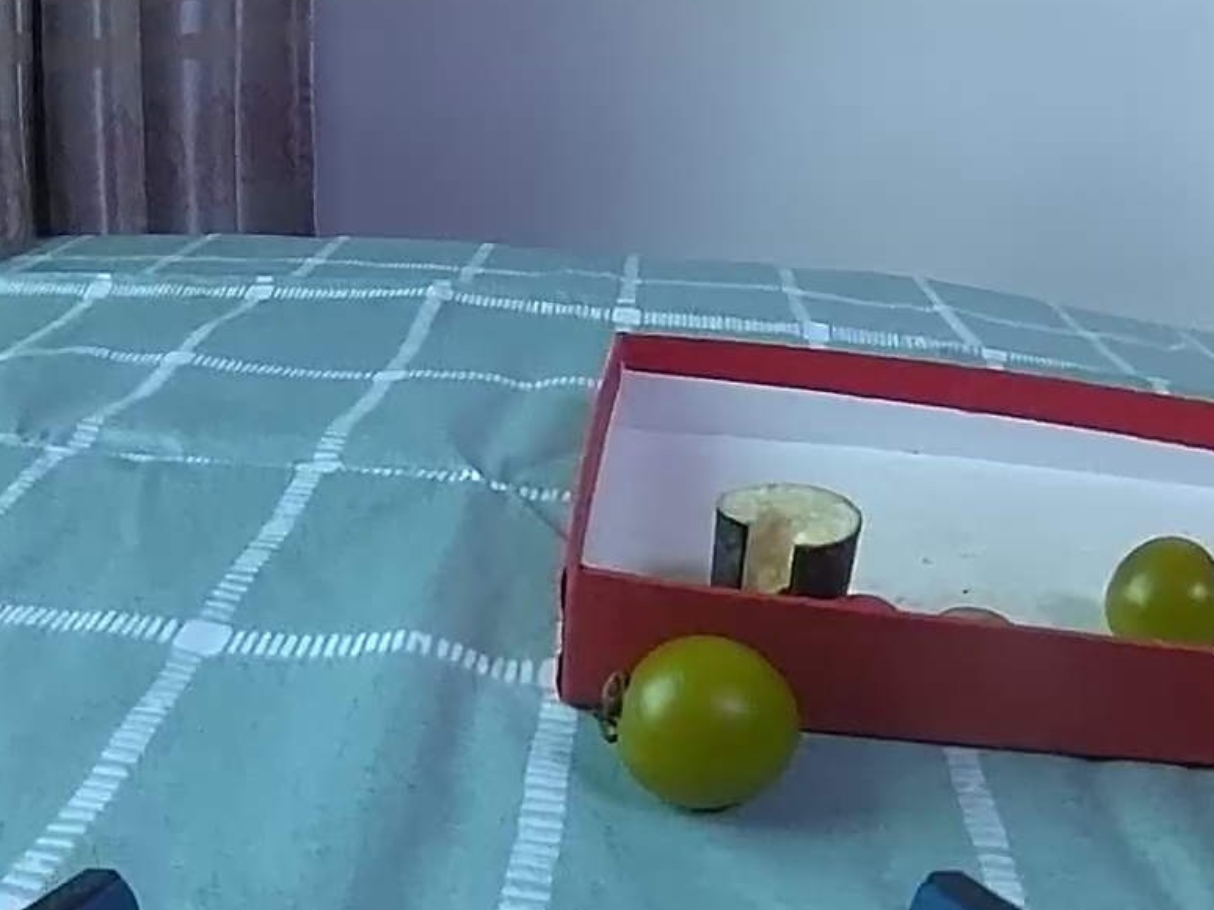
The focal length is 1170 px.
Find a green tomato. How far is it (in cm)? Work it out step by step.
Position in the image: (705, 720)
Edge pixels: (651, 652), (758, 795)
Apparent size = sqrt((758 - 651)^2 + (795 - 652)^2) = 179 px
True size: about 3.5 cm
Depth = focal length * true size / apparent size = 1170 * 3.5 / 179 = 22.9 cm
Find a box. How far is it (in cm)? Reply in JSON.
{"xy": [1064, 705], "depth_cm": 23.9}
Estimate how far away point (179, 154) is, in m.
1.20
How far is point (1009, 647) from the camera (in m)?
0.23
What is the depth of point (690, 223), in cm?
122.4
